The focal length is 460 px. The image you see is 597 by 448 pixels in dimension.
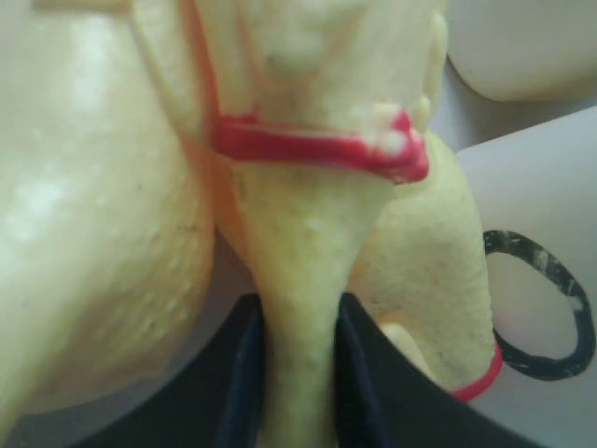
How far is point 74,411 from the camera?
0.150 meters

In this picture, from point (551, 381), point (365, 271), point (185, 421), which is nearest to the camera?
point (185, 421)

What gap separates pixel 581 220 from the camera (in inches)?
6.95

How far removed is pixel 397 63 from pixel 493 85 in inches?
8.44

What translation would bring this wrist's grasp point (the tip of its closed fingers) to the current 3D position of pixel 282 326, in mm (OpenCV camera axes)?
(-5, -8, -24)

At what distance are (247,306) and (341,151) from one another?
4.4 centimetres

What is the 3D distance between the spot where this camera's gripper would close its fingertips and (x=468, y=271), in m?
0.078

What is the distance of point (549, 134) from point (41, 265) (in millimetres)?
202

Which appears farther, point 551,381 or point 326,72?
point 551,381

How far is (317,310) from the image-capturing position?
95 mm

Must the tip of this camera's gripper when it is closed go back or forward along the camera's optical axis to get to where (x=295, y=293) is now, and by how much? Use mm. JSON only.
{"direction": "back", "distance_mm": 26}

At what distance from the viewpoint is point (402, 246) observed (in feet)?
0.496

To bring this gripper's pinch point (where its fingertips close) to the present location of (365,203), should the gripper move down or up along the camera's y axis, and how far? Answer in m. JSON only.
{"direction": "up", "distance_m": 0.034}

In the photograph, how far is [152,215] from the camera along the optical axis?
9.2cm

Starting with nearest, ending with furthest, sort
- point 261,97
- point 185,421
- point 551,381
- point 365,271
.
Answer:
point 185,421 → point 261,97 → point 365,271 → point 551,381

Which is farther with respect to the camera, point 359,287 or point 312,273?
point 359,287

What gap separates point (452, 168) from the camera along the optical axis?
0.515 feet

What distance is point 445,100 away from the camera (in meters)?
0.276

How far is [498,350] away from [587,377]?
33 mm

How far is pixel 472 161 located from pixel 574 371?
0.104 m

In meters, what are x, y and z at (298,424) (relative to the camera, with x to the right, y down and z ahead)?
(0.000, 0.046, 0.096)

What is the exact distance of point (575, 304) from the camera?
0.598 ft

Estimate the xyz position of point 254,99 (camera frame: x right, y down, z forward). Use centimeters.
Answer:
(-0.8, -2.0, 8.7)

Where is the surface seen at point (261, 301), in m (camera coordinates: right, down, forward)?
(-0.008, 0.022, 0.106)

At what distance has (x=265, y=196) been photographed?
93mm

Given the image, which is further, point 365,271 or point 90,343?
point 365,271
